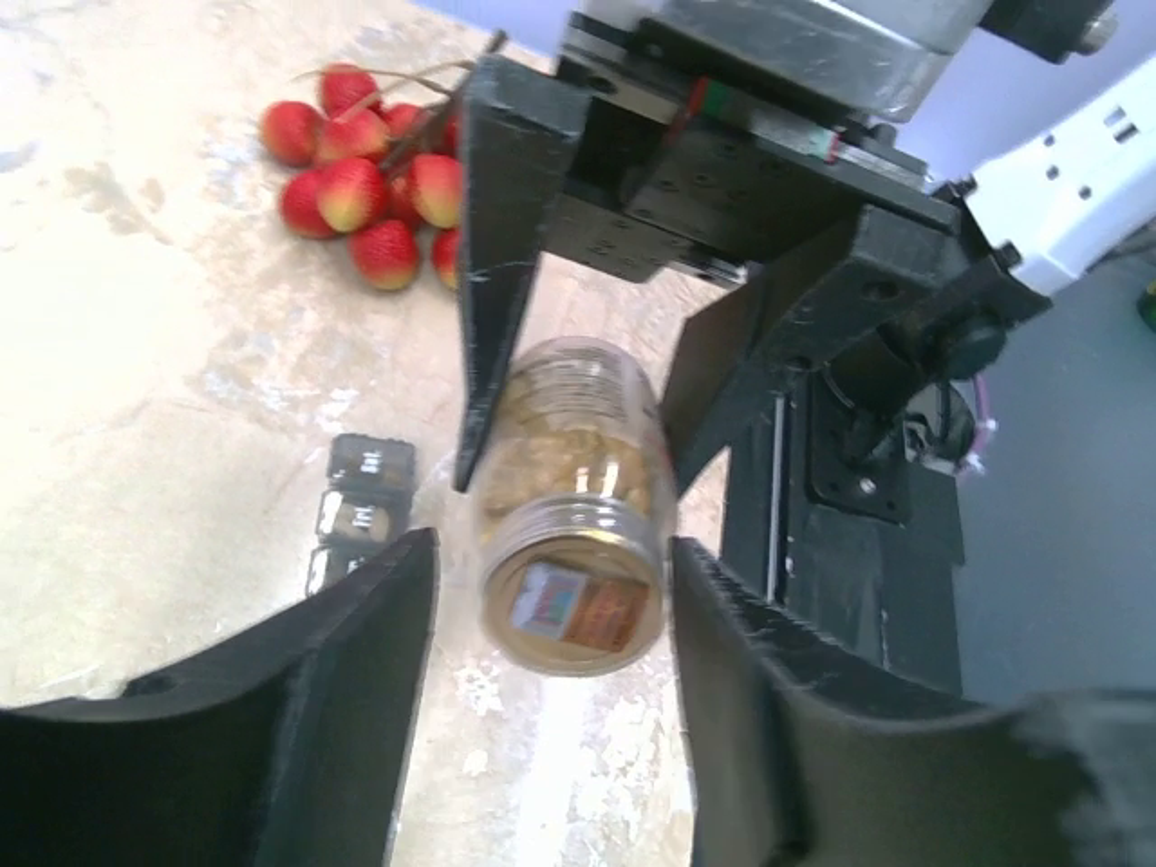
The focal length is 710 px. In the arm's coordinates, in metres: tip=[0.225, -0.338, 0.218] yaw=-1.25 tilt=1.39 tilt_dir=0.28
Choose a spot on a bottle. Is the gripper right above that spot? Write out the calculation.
Bottle: at (575, 515)
Spot straight below the gripper: (550, 555)
Gap right in the picture ≈ 0.002 m
Gap up in the picture ≈ 0.003 m
Picture right, in the arm's axes = (cos(yaw), sin(yaw)) = (cos(-1.25), sin(-1.25)) = (0.315, -0.949)
Picture up, in the arm's axes = (-sin(yaw), cos(yaw)) = (0.949, 0.315)
Move = gap right · picture right + gap up · picture up = 0.002 · (0.315, -0.949) + 0.003 · (0.949, 0.315) = (0.003, -0.001) m
Goal = tip + move = (0.225, -0.338) + (0.003, -0.001) = (0.228, -0.339) m
Length of the move = √(0.003² + (-0.001)²) = 0.003 m
Lined up (within 0.02 m)? 0.003 < 0.02, so yes
